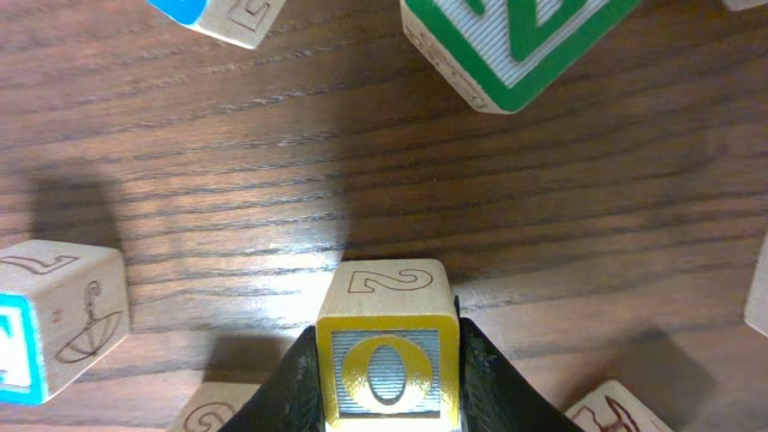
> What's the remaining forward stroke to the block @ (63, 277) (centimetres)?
0.9 cm
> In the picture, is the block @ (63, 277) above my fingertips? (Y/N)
Y
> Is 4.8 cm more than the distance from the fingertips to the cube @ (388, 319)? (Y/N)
Y
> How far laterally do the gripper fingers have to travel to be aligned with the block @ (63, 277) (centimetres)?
7.9 cm left
